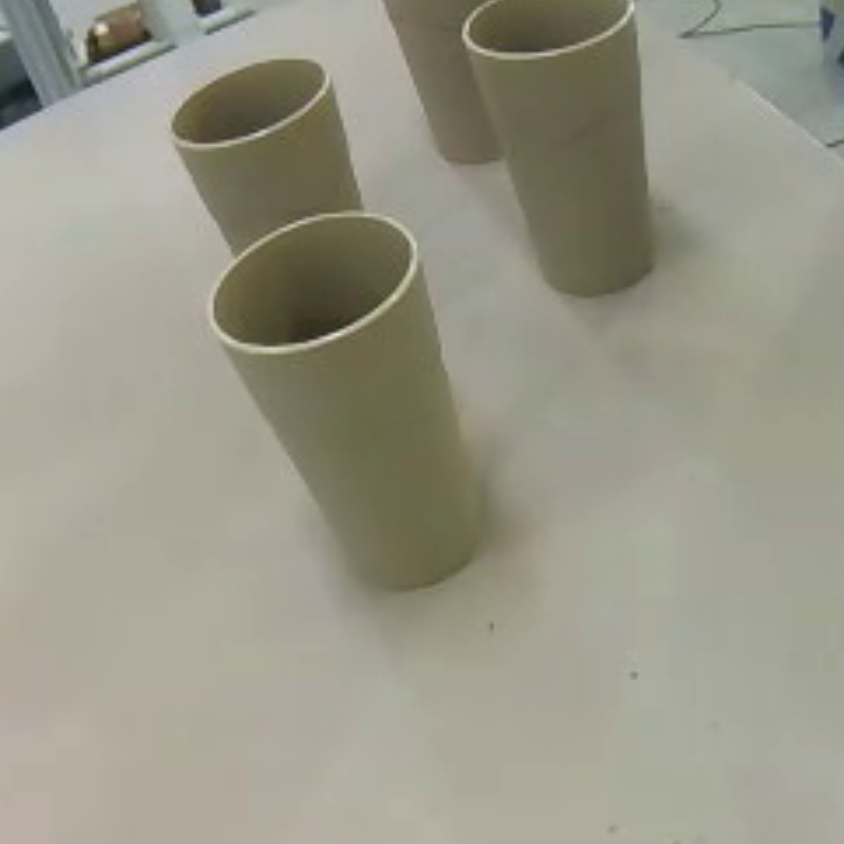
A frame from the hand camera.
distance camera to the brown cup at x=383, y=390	479 millimetres
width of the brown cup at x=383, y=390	73 millimetres
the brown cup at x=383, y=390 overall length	172 millimetres
